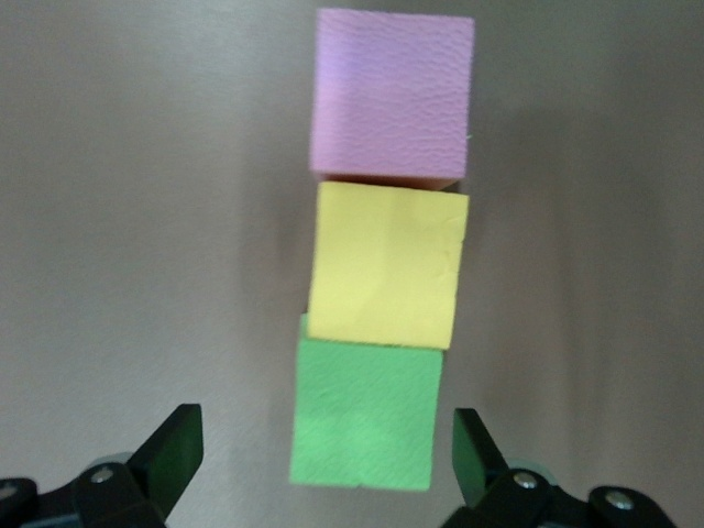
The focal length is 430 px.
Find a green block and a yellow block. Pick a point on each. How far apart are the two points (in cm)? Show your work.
Green block: pixel (365, 396), depth ≈ 17.4 cm
Yellow block: pixel (387, 241), depth ≈ 16.9 cm
Gap in the image plane ≈ 6.4 cm
Depth gap = 17.4 - 16.9 = 0.5 cm
Total distance = √(gap in the image plane² + depth gap²) = √(6.4² + 0.5²) = 6.4 cm
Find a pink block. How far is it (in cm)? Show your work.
Location: (392, 72)
Opposite edges: (315, 94), (467, 104)
Apparent size = √((467 - 315)² + (104 - 94)²) = 152 px
Physical size ≈ 5.8 cm
Distance from the camera = focal length · physical size / apparent size = 430 · 5.8 / 152 = 16.4 cm
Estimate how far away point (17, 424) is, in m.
0.218
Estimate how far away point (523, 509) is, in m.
0.094
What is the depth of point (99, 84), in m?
0.208
